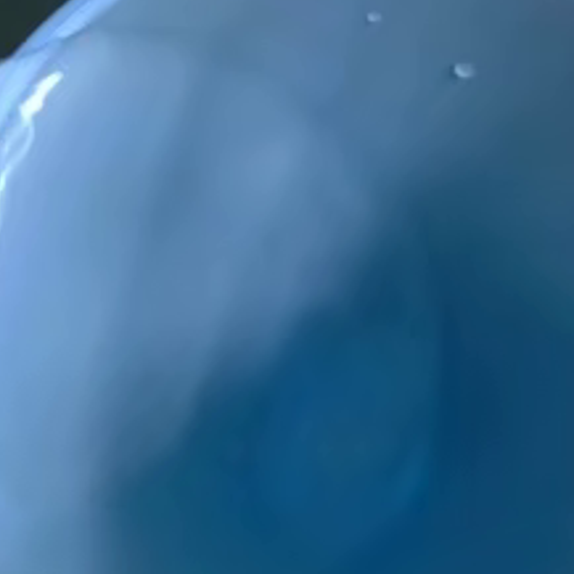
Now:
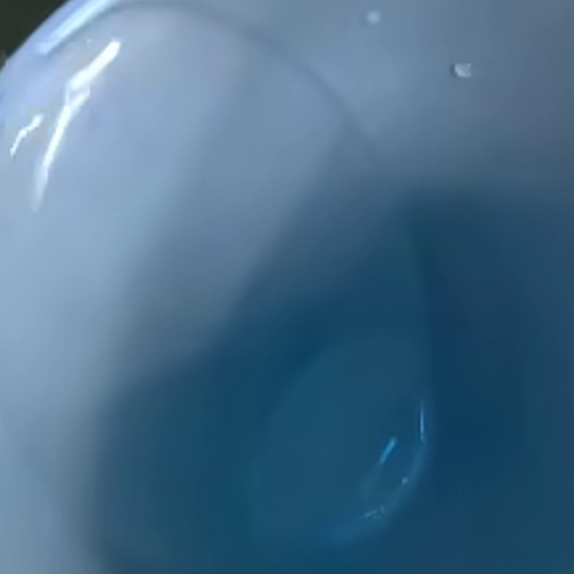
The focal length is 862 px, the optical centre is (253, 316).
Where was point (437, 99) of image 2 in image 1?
moved
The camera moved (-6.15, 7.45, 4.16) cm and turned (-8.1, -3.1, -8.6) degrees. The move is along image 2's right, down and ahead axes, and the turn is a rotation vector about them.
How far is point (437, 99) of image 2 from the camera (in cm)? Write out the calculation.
Same point in image 1: it moved, so can't triangulate
Estimated depth ~ 9.5 cm
